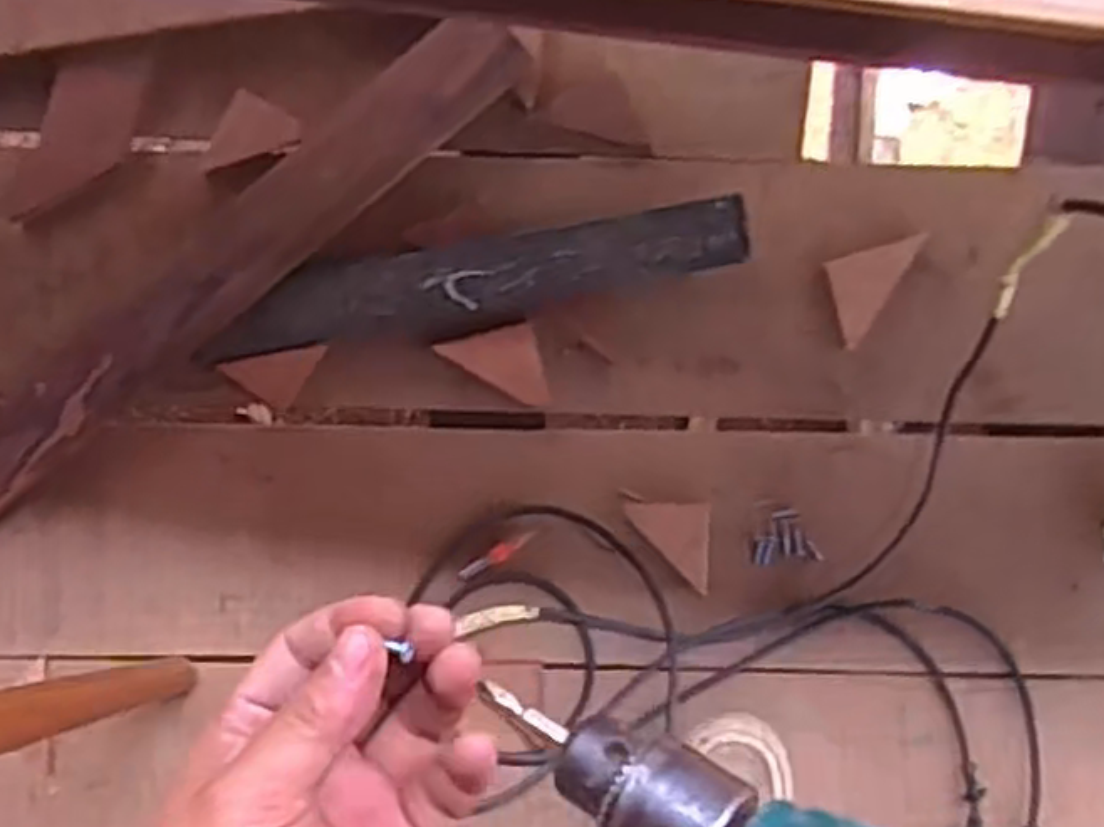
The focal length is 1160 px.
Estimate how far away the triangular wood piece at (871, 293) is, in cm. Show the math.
Edges: (822, 269), (925, 240)
True size ≈ 7.8 cm
Size in pixels = √((925 − 822)² + (269 − 240)²) = 107 px
Depth = focal length × true size ÷ size in pixels = 1160 × 7.8 ÷ 107 = 84.6 cm
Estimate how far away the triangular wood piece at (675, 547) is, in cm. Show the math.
Edges: (700, 502), (700, 596)
True size ≈ 7.2 cm
Size in pixels = 596 − 502 = 94 px
Depth = focal length × true size ÷ size in pixels = 1160 × 7.2 ÷ 94 = 88.9 cm
